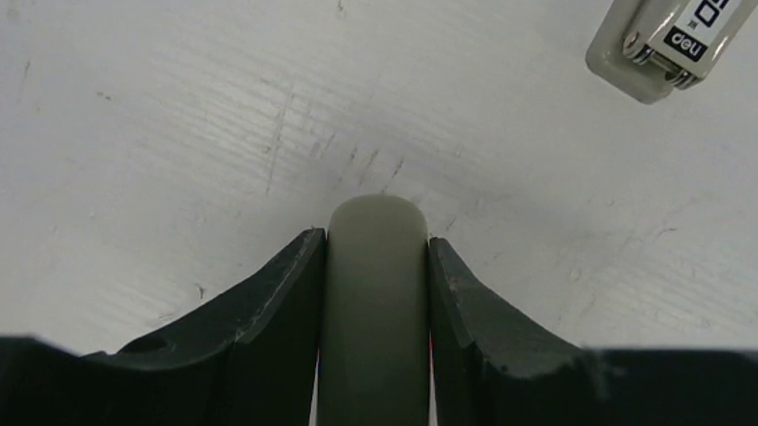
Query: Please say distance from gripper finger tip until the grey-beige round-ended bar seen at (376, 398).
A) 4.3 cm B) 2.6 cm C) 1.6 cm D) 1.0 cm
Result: A
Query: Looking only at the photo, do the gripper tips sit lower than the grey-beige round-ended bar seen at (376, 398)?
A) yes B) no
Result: B
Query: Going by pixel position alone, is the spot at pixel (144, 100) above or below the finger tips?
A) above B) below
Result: A
